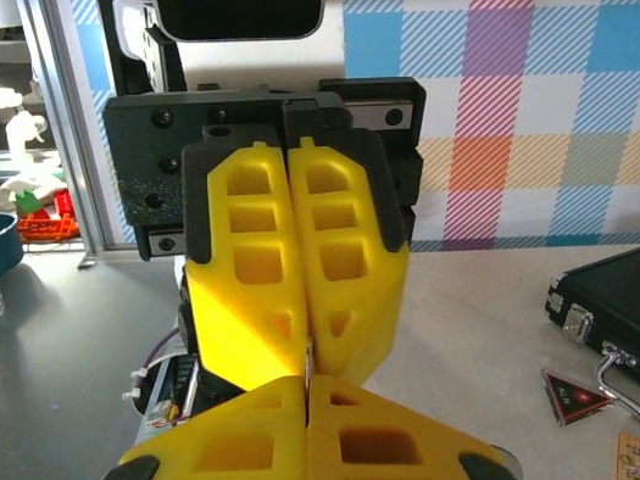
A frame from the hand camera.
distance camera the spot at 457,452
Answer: 6.5 centimetres
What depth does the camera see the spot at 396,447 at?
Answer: 7.3 centimetres
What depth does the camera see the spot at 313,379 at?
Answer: 8.8 centimetres
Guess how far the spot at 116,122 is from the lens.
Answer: 13.2 centimetres
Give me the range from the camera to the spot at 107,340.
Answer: 57.1 centimetres
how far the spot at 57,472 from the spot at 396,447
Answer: 45.8 centimetres
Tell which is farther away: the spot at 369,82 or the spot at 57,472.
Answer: The spot at 57,472
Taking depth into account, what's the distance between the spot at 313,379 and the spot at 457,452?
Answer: 3.1 centimetres
